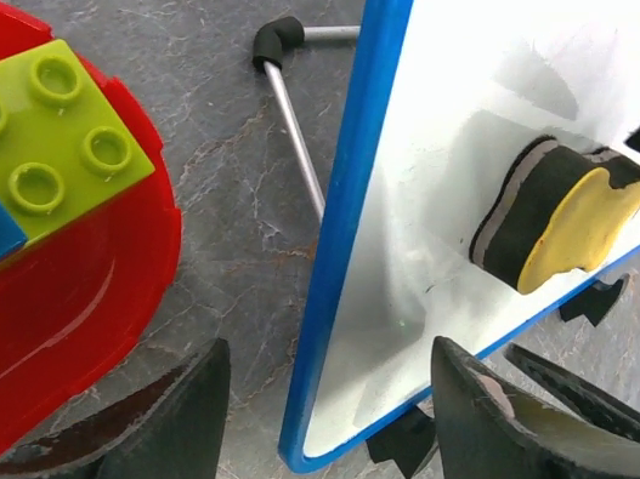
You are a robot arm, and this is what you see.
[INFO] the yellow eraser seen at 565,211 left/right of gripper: right
